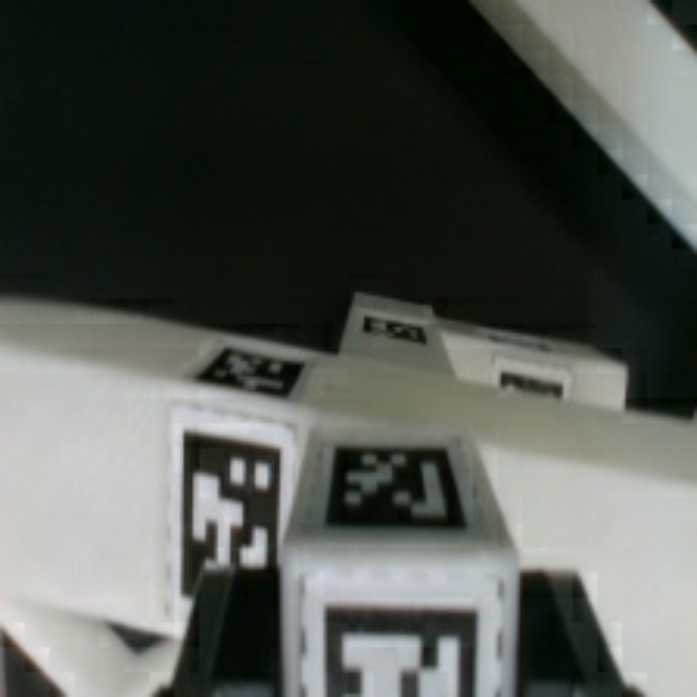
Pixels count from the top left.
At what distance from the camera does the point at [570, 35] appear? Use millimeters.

150 millimeters

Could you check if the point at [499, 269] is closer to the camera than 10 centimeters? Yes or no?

no

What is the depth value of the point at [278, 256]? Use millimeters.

192 millimeters

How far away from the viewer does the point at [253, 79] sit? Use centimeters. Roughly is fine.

19 centimeters

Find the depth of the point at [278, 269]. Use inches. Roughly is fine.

8 inches

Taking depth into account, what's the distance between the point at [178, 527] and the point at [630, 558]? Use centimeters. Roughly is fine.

9 centimeters

